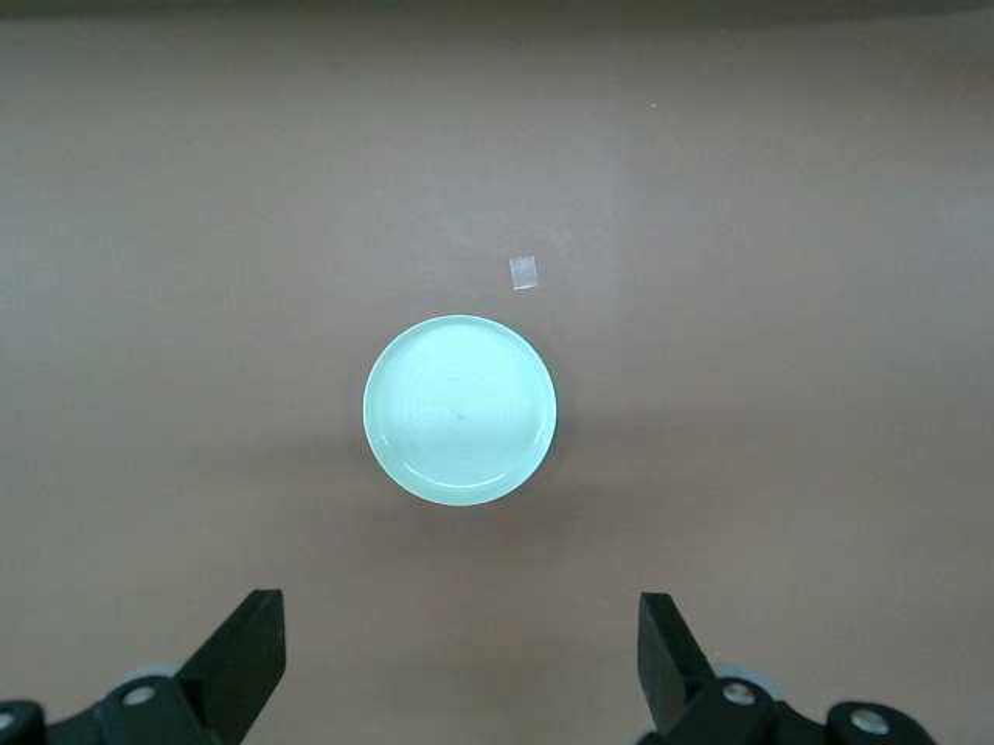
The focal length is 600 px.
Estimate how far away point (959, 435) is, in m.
0.604
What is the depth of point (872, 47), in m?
0.556
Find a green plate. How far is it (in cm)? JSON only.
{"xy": [460, 395], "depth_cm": 59.1}
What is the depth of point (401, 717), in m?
0.636
